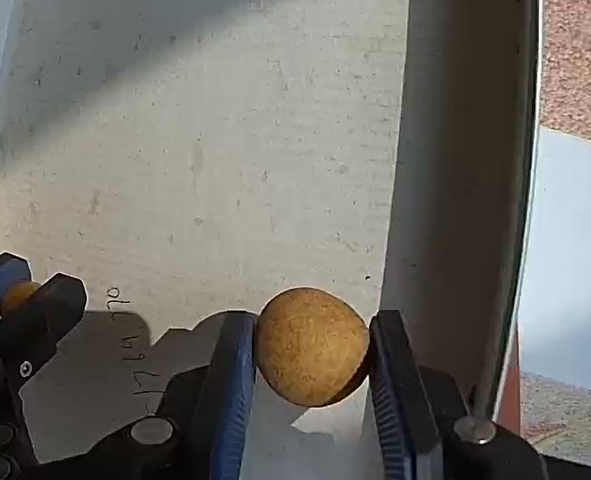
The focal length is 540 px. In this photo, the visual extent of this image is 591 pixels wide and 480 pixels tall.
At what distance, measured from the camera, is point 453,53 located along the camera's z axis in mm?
140

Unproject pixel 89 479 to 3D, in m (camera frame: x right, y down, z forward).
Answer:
(-0.029, 0.034, 0.067)

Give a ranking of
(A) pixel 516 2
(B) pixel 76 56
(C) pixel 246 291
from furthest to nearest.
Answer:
(B) pixel 76 56
(C) pixel 246 291
(A) pixel 516 2

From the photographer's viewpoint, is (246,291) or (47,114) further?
(47,114)

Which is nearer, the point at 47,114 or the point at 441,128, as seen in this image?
the point at 441,128

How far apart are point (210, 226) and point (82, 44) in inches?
3.52

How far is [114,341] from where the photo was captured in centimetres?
18.5

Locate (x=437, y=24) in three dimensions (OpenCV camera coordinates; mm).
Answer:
(40, -61, 141)

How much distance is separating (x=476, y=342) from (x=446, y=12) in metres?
0.09

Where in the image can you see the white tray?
(526,15)

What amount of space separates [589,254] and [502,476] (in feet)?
0.29

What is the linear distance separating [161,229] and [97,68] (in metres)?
0.07

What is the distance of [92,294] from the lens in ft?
0.61

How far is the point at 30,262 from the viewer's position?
0.654 ft

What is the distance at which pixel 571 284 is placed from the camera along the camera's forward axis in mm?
136

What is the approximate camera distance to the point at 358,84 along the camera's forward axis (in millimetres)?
150

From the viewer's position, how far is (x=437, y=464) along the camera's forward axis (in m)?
0.07

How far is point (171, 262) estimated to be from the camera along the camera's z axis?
0.17m
